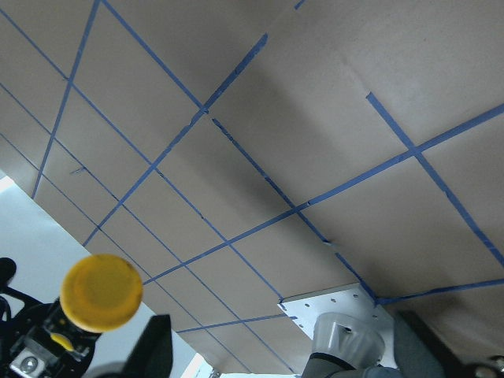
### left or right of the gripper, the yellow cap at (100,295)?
Left!

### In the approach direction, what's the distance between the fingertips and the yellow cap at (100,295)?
About 3.4 inches.

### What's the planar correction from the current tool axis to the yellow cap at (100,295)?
4.6 inches left, then 1.0 inches down.

